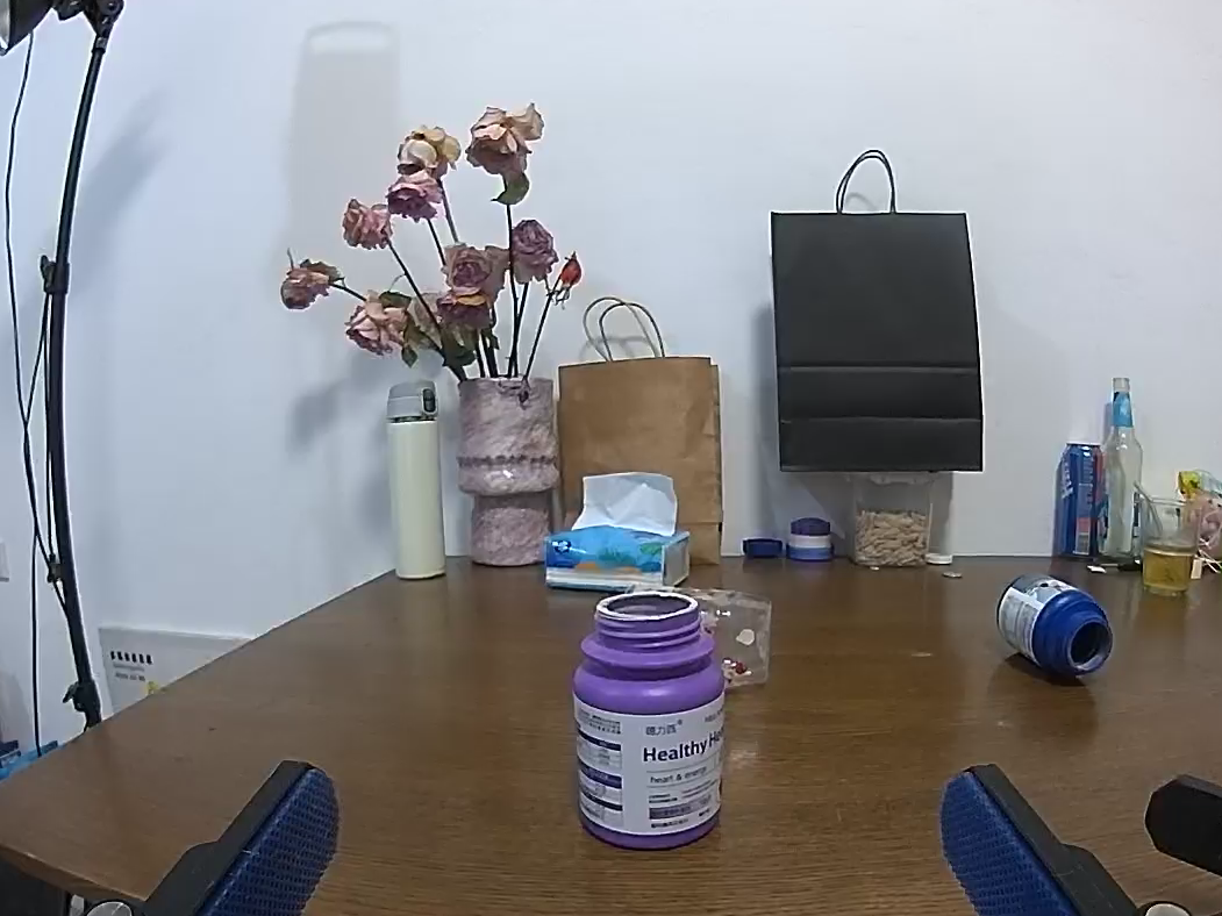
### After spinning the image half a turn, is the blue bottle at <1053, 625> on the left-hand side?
yes

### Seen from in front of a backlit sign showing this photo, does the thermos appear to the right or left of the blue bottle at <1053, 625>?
left

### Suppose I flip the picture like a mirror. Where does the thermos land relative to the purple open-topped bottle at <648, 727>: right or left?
right

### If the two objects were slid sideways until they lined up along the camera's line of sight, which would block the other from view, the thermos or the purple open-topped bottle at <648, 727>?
the purple open-topped bottle

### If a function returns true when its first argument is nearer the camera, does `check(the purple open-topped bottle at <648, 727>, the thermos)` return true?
yes

